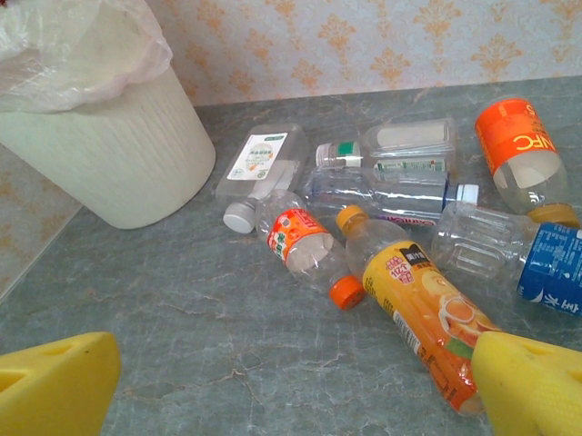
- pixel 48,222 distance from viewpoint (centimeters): 68
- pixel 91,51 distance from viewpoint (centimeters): 37
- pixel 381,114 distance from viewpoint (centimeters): 53
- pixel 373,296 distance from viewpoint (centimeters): 31
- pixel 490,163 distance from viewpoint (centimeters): 36
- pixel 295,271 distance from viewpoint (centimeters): 35
